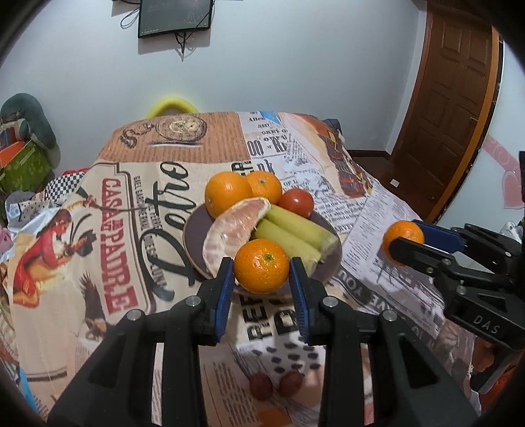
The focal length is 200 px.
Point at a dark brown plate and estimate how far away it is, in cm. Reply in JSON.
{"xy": [194, 235], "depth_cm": 22.2}
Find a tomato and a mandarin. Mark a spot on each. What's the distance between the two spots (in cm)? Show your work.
Tomato: pixel (297, 203), depth ≈ 27.0 cm
Mandarin: pixel (261, 266), depth ≈ 10.8 cm
Difference across the image ≈ 6.2 cm
Depth difference = 27.0 − 10.8 = 16.2 cm
Total distance = √(difference across the image² + depth difference²) = √(6.2² + 16.2²) = 17.3 cm
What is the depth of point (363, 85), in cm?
126.2
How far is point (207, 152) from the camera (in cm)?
40.7
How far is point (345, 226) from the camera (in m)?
0.29
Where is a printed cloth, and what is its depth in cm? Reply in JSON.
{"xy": [115, 230], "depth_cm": 22.6}
